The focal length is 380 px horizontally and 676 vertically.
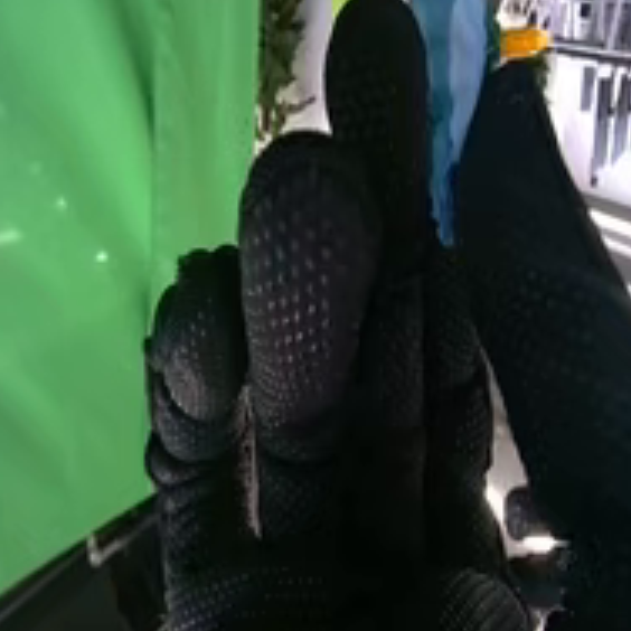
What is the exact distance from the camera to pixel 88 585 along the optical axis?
6.857ft

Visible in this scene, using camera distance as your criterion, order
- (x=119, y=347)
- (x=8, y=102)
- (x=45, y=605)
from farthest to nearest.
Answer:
(x=45, y=605), (x=119, y=347), (x=8, y=102)

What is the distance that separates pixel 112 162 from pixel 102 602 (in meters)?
1.55

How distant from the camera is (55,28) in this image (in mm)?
956

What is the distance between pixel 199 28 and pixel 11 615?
201.2 centimetres

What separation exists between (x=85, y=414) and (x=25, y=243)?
33.6cm

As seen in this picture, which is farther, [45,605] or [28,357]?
[45,605]

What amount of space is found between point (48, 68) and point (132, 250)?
33.9 cm

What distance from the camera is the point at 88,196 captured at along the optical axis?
107.9 cm

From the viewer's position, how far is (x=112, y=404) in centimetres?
124.2

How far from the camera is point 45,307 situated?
1.06 meters

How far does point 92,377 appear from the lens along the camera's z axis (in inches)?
46.49

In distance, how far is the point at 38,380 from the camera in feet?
3.54

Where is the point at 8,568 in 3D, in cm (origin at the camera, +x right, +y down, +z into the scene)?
(-87.3, 40.6, 112.0)

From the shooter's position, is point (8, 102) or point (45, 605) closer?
point (8, 102)

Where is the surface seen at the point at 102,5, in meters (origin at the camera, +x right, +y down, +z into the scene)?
(-0.560, -0.460, 1.022)

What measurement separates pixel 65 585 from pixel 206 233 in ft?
5.12

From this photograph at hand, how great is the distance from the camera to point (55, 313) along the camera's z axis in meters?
1.07

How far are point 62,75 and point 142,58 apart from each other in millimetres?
206

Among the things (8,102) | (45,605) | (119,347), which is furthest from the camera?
(45,605)

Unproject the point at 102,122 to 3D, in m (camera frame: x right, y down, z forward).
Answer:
(-0.586, -0.299, 1.071)

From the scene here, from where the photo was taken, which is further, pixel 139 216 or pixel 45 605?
pixel 45 605

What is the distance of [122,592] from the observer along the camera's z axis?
81.86 inches
